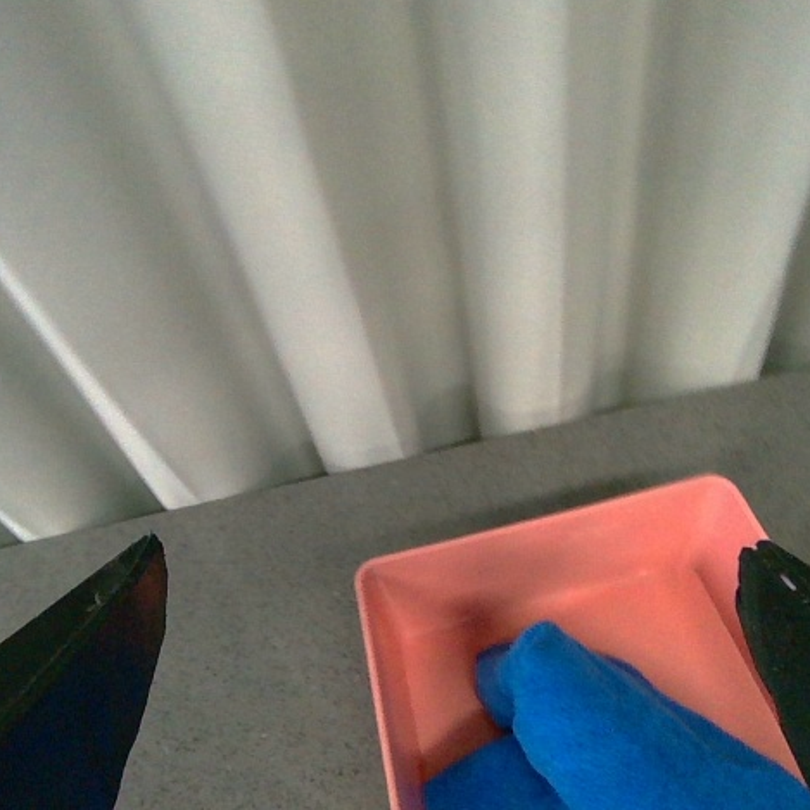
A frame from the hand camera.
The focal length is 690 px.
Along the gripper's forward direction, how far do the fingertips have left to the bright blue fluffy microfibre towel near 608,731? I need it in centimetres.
approx. 12.3 centimetres
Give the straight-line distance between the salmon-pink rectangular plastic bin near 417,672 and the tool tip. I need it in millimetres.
approx. 422 millimetres
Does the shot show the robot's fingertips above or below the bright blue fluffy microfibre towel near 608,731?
above
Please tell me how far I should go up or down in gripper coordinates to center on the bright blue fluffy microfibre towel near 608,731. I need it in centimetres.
22.0 centimetres down
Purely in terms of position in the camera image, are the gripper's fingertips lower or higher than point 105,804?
higher
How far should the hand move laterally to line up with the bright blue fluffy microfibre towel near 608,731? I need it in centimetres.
9.6 centimetres to the right
